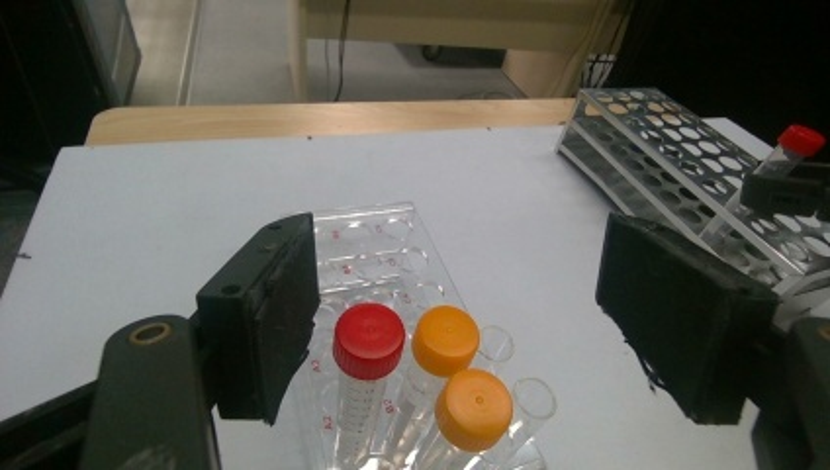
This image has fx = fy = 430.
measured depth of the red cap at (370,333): 12.3 centimetres
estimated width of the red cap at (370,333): 2.0 centimetres
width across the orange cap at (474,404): 2.0 centimetres
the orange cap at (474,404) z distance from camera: 11.9 centimetres
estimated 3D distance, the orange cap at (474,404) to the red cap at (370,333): 3.5 centimetres
